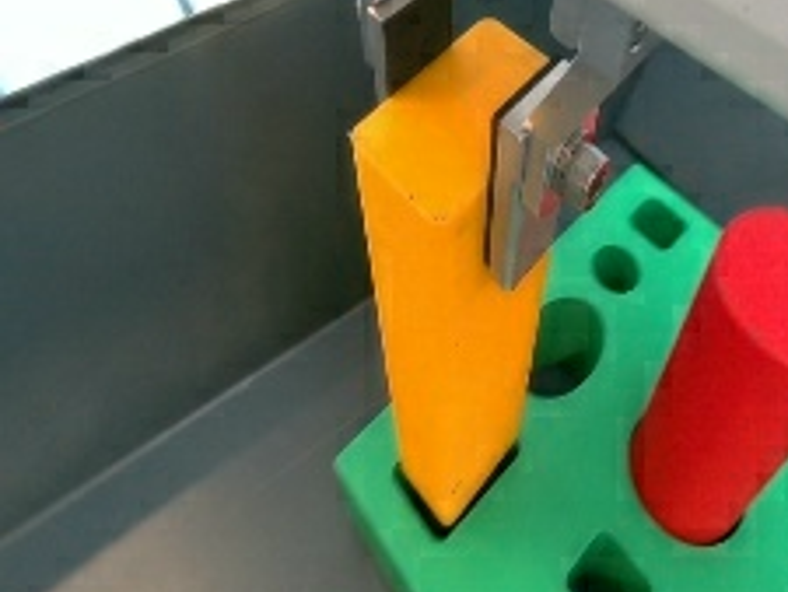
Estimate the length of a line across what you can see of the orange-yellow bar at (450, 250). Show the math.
Real size ≈ 15.5 cm
Edge pixels: (450, 50), (450, 523)
Size in pixels = 523 - 50 = 473 px
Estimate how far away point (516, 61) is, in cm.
14.3
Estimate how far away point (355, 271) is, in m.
0.345
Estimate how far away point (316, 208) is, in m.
0.315
